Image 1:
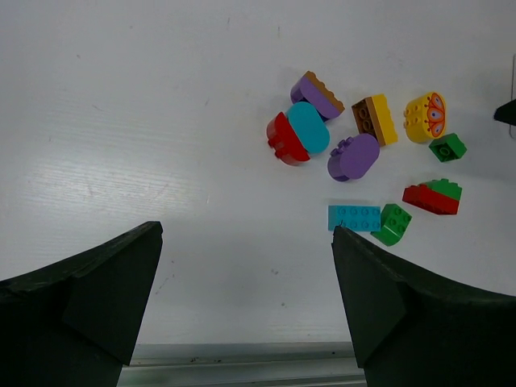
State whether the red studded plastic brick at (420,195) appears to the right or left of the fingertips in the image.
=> right
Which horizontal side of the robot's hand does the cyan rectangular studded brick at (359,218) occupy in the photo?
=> right
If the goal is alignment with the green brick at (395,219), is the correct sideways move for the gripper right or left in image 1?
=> right
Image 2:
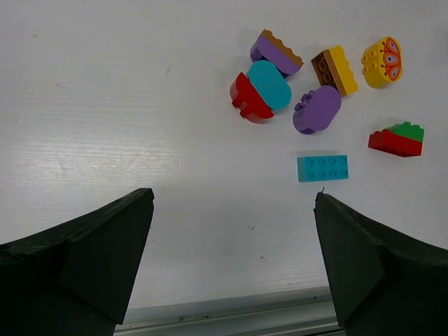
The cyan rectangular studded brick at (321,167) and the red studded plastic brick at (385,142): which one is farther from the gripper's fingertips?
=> red studded plastic brick
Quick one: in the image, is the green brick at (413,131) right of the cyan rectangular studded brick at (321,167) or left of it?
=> right
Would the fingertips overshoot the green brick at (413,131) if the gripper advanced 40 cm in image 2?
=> yes
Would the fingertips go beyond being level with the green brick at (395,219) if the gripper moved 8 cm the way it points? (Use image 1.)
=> no
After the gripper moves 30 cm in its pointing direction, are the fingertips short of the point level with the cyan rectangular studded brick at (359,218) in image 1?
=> no
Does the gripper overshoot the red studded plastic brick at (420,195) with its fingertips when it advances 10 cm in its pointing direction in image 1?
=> no
